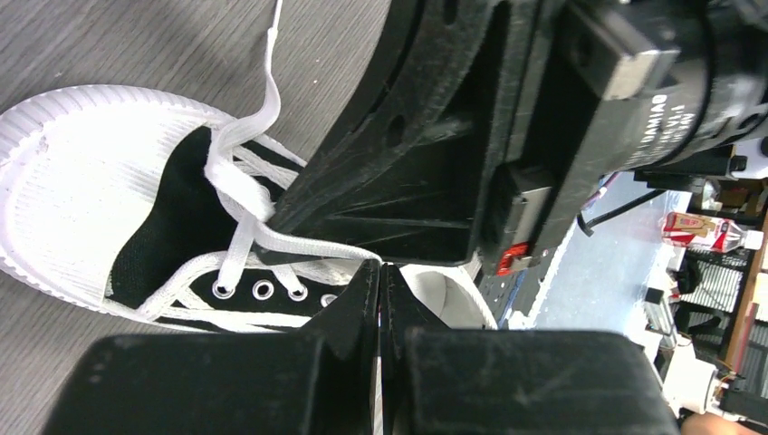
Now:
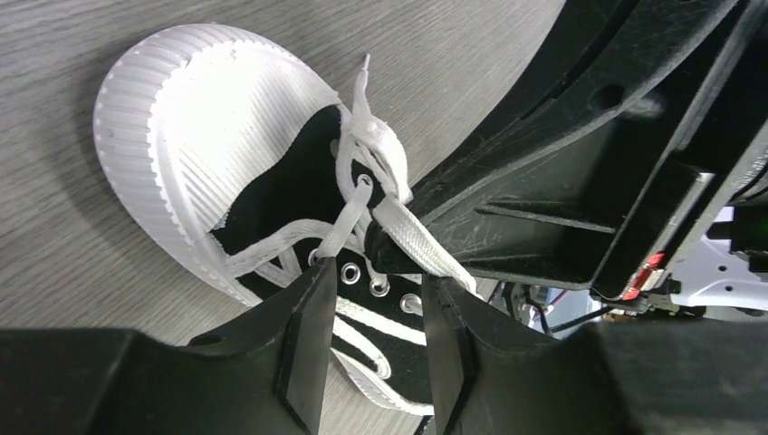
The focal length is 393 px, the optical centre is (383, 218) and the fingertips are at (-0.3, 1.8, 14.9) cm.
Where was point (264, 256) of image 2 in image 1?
[164, 304]
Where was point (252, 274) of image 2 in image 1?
[162, 317]
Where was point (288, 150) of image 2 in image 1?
[158, 195]
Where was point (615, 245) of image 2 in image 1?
[474, 238]
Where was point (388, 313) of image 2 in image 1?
[314, 312]
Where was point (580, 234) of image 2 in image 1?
[437, 228]
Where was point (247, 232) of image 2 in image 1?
[138, 290]
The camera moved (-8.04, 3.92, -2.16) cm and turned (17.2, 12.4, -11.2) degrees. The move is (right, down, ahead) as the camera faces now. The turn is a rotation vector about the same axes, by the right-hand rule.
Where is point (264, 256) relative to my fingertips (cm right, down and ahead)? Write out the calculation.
Match in image 1: (164, 304)
Lens distortion: small
With the camera's turn undone = (164, 304) rotated by (-17.2, -12.4, 11.2) degrees = (-33, 399)
Disparity in x = -33 - 264 = -297 px
Pixels from centre = -33 - 383 = -416 px
Depth = (focal length · move right - pixels from centre · move ahead) / disparity = (393 · (-8.04) - (-416) · (-2.16)) / (-297) = (-3159.72 - 898.56) / (-297) = -4058.28 / (-297) = 13.7 cm
Right of the camera = (x - centre x) · depth / focal length = (264 - 383) · 13.7 / 393 = -4.1 cm
Down from the camera = (y - centre y) · depth / focal length = (256 - 218) · 13.7 / 393 = 1.3 cm
From the fingertips = (right, down, depth) - fingertips = (-4.1, 1.3, 13.7) - (-0.3, 1.8, 14.9) = (-3.8, -0.5, -1.2) cm
Would the fingertips close on that exact spot? maybe
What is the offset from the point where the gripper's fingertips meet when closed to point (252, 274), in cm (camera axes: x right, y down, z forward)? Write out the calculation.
Match in image 1: (162, 317)
Lens distortion: small
With the camera's turn undone = (162, 317) rotated by (-17.2, -12.4, 11.2) degrees = (-44, 418)
Disparity in x = -44 - 252 = -296 px
Pixels from centre = -44 - 383 = -427 px
Depth = (focal length · move right - pixels from centre · move ahead) / disparity = (393 · (-8.04) - (-427) · (-2.16)) / (-296) = (-3159.72 - 922.32) / (-296) = -4082.04 / (-296) = 13.8 cm
Right of the camera = (x - centre x) · depth / focal length = (252 - 383) · 13.8 / 393 = -4.6 cm
Down from the camera = (y - centre y) · depth / focal length = (274 - 218) · 13.8 / 393 = 2.0 cm
From the fingertips = (right, down, depth) - fingertips = (-4.6, 2.0, 13.8) - (-0.3, 1.8, 14.9) = (-4.3, 0.2, -1.1) cm
Would the fingertips close on that exact spot? maybe
